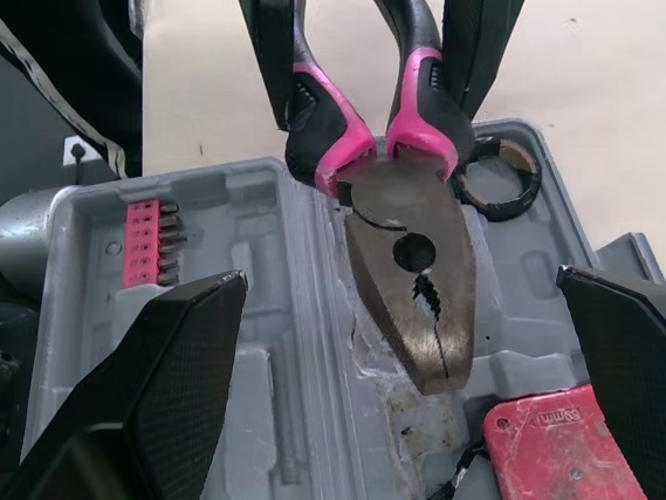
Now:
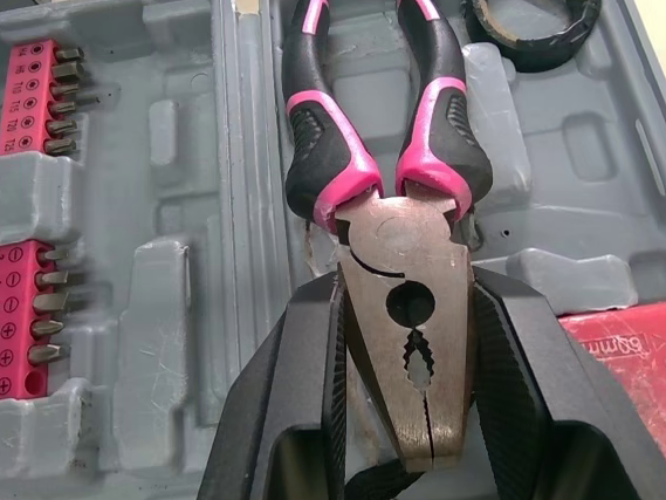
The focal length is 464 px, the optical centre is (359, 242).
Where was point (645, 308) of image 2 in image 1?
[580, 388]
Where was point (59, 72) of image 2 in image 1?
[163, 222]
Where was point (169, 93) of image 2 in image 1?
[240, 234]
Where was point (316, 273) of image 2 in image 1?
[360, 369]
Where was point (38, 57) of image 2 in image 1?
[148, 212]
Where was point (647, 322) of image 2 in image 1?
[582, 398]
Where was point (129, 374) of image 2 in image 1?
[234, 447]
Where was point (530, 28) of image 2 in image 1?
[496, 192]
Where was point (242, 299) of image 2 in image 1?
[313, 390]
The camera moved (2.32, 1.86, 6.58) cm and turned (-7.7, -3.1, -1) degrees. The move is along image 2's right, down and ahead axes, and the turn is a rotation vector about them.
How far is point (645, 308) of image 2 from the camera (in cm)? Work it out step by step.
In image 1: (580, 388)
Lens distortion: small
Corrected for the turn = (580, 388) rotated by (7.7, 3.1, 1) degrees = (602, 329)
Parallax in x = 602 - 645 = -43 px
Pixels from centre = 602 - 359 = 243 px
Depth = (focal length × move right - pixels from centre × move ahead) / parallax = (464 × 2.32 - 243 × 6.58) / (-43) = (1076.48 - 1598.94) / (-43) = -522.46 / (-43) = 12.2 cm
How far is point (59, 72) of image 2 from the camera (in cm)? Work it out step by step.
In image 1: (163, 222)
Lens distortion: small
Corrected for the turn = (163, 222) rotated by (7.7, 3.1, 1) degrees = (190, 157)
Parallax in x = 190 - 59 = 131 px
Pixels from centre = 190 - 359 = -169 px
Depth = (focal length × move right - pixels from centre × move ahead) / parallax = (464 × 2.32 - (-169) × 6.58) / 131 = (1076.48 - (-1112.02)) / 131 = 2188.5 / 131 = 16.7 cm
